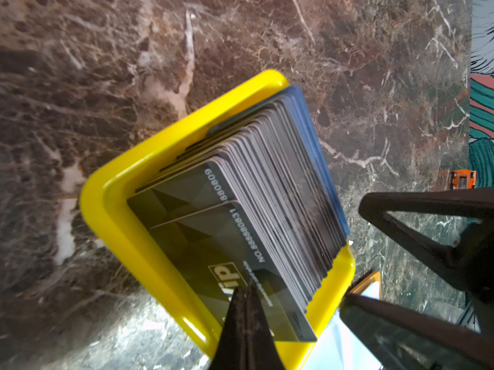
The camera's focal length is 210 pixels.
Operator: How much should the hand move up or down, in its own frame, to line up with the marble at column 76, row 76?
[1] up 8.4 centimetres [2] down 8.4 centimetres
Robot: 1
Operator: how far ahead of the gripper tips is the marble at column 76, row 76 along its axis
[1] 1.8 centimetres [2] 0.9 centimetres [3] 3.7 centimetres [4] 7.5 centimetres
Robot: 3
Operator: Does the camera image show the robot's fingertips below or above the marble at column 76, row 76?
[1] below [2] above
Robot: 1
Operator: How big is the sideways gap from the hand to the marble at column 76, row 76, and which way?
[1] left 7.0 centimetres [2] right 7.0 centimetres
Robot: 1
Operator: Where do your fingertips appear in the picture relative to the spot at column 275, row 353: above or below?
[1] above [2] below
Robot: 1
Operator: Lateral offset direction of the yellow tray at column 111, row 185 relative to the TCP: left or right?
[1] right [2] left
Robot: 2
